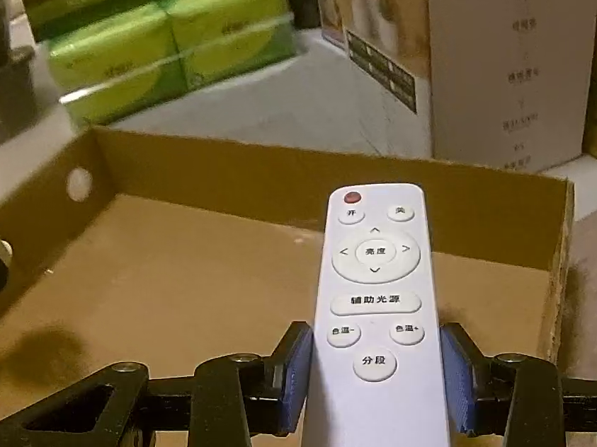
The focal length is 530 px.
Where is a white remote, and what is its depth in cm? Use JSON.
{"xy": [374, 422], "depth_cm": 11.0}
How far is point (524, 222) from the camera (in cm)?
27.5
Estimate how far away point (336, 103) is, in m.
0.481
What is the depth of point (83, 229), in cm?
35.6
